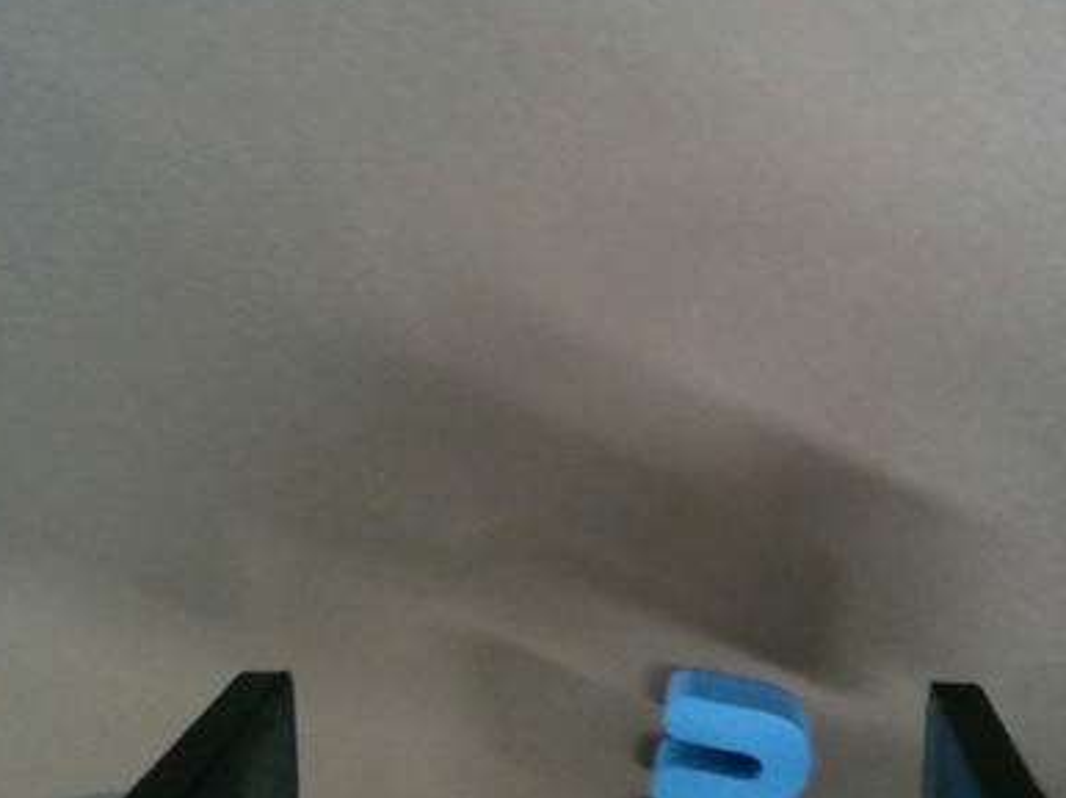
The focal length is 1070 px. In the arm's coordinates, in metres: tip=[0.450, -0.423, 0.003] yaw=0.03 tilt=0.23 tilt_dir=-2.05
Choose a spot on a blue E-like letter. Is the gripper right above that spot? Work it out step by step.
Blue E-like letter: at (727, 777)
Where the gripper would land: (625, 684)
Gap right in the image ≈ 0.017 m
Gap up in the image ≈ -0.011 m
Image right, in the arm's axes = (cos(yaw), sin(yaw)) = (cos(0.03), sin(0.03)) = (1.000, 0.030)
Image up, in the arm's axes = (-sin(yaw), cos(yaw)) = (-0.030, 1.000)
Move = gap right · image right + gap up · image up = 0.017 · (1.000, 0.030) + (-0.011) · (-0.030, 1.000) = (0.017, -0.010) m
Goal = tip + move = (0.450, -0.423) + (0.017, -0.010) = (0.467, -0.433) m
Length of the move = √(0.017² + (-0.010)²) = 0.01972 m
Lined up (within 0.02 m)? 0.01972 < 0.02, so yes
